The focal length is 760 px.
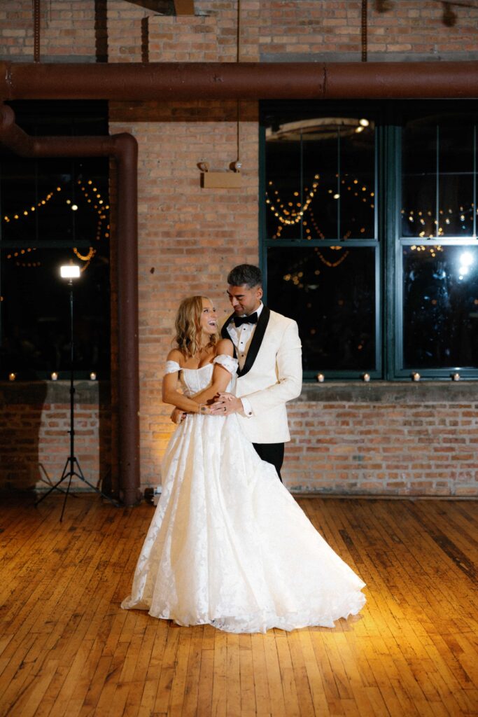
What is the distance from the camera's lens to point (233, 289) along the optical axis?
3938mm

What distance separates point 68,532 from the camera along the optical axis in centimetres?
527

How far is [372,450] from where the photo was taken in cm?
623

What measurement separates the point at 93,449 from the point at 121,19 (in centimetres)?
349

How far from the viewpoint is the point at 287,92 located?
213 inches

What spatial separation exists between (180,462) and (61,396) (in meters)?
2.84

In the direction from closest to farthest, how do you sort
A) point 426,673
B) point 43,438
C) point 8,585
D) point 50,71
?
1. point 426,673
2. point 8,585
3. point 50,71
4. point 43,438

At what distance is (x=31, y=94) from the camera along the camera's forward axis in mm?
5430

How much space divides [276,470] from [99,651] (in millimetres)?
1310

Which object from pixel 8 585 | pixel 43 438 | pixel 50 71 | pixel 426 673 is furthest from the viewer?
pixel 43 438

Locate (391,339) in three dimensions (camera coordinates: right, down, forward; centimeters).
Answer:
(128, -16, 639)

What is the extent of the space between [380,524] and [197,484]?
225cm

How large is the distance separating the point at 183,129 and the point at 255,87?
93 centimetres

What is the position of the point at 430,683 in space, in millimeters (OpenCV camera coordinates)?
(774, 1315, 3076)

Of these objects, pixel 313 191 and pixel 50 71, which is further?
pixel 313 191

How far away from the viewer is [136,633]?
3.57 meters

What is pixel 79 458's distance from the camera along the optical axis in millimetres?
6344

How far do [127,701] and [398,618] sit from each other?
1.46 metres

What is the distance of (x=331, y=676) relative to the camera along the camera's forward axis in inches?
123

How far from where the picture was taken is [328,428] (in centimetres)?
624

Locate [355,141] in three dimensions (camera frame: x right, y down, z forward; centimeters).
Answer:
(98, -183, 639)

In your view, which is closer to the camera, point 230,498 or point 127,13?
point 230,498
